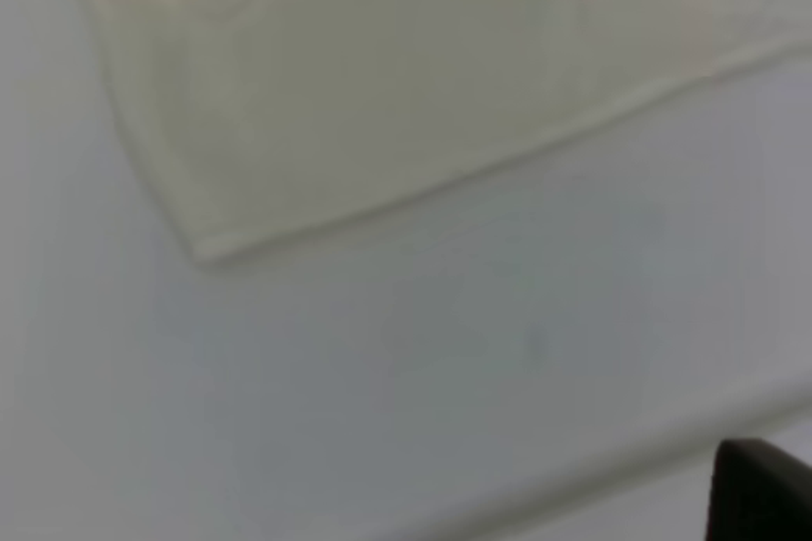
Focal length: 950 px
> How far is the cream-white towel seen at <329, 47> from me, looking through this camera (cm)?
about 25.4 centimetres
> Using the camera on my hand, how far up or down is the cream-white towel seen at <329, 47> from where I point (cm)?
2.7 centimetres up
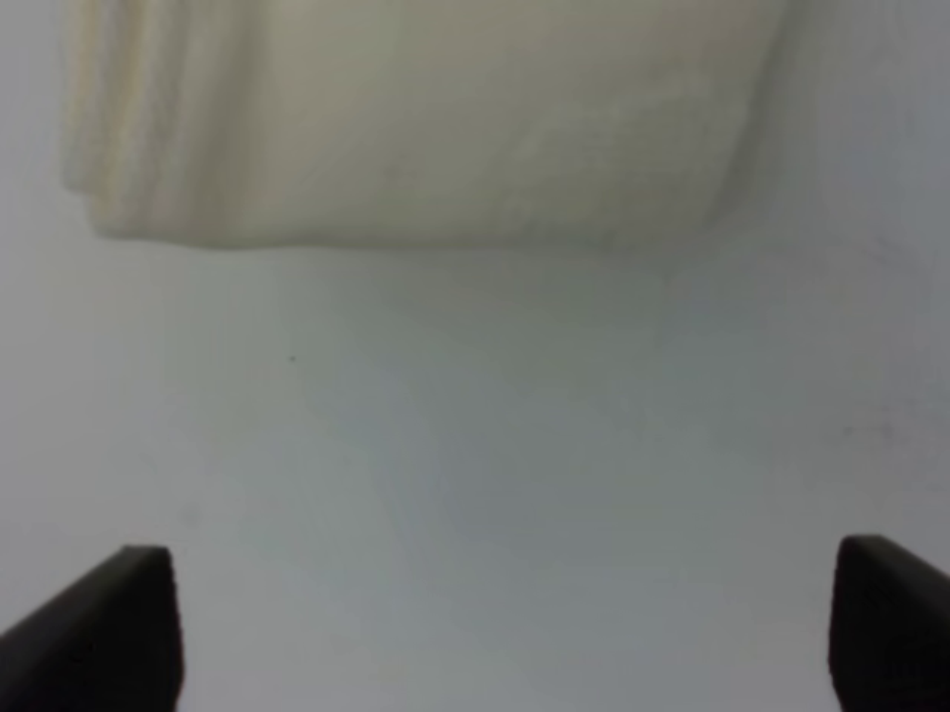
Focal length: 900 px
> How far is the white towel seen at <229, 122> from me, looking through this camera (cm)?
about 12.4 centimetres
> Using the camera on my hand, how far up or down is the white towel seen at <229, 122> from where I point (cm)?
5.6 centimetres up
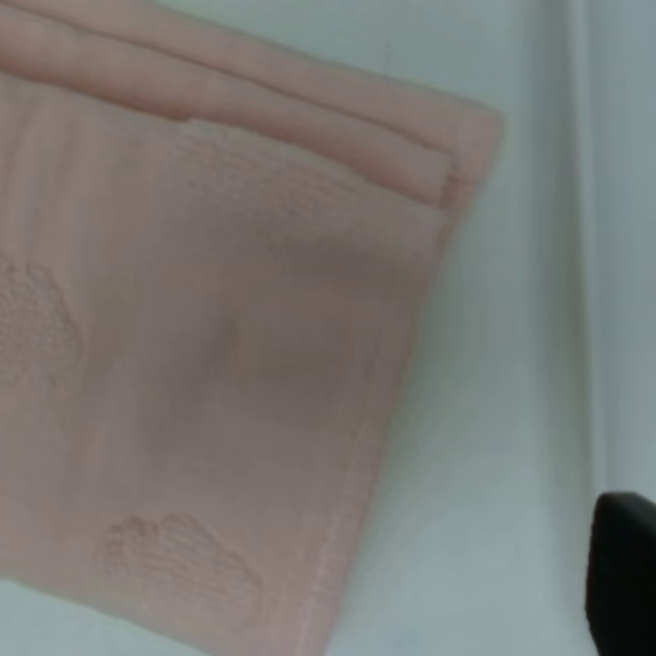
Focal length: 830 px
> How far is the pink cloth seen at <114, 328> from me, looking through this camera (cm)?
about 17.2 centimetres
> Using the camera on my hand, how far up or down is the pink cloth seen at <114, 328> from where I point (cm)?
0.8 centimetres up
